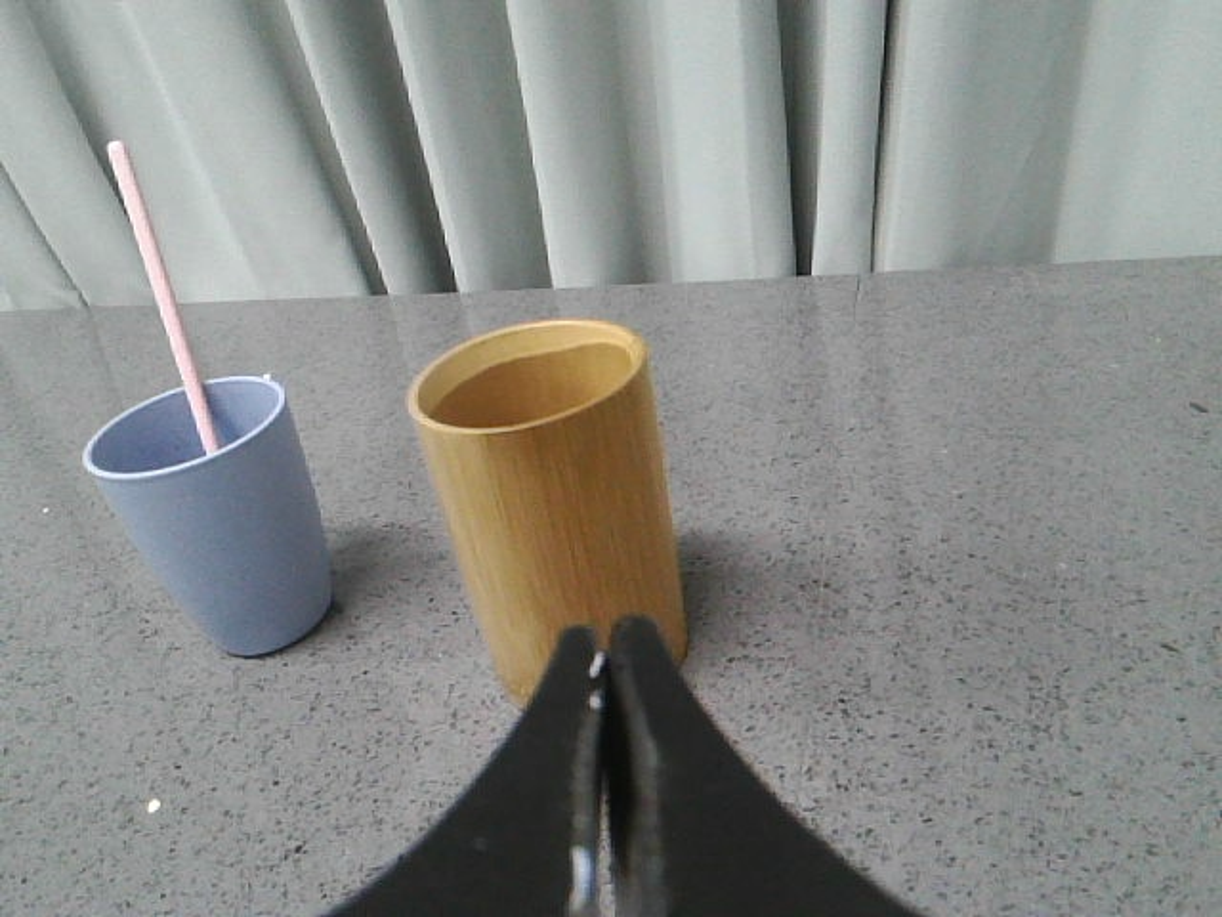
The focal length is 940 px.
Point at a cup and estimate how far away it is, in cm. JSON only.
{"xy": [226, 524], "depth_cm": 36.5}
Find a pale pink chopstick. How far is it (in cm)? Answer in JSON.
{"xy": [121, 161], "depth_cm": 39.2}
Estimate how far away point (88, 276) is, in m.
0.844
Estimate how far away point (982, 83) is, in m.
0.589
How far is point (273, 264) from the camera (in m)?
0.788
